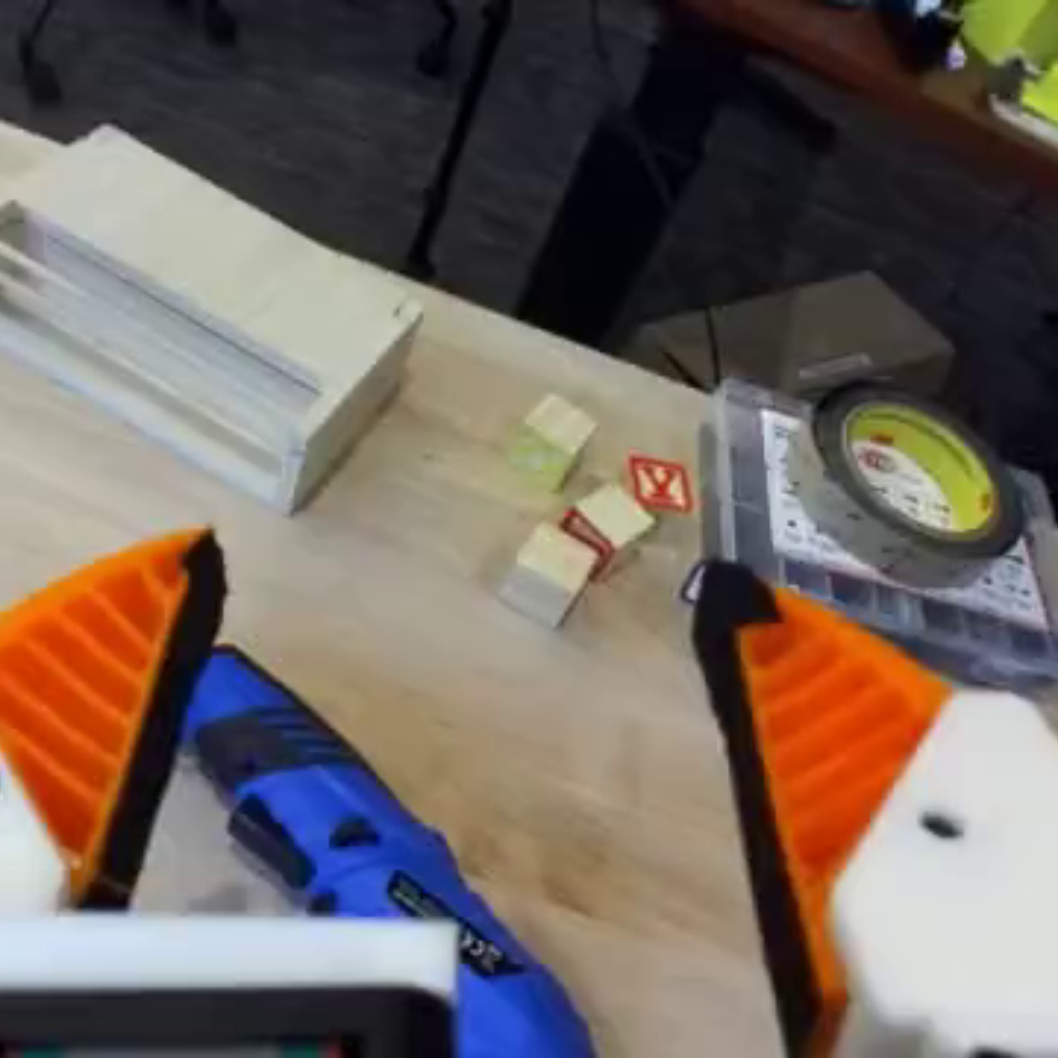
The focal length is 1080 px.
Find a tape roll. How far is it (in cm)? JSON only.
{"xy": [903, 483], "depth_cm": 55.4}
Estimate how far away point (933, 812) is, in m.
0.127
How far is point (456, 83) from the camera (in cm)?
244.8
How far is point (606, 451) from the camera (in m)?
0.562
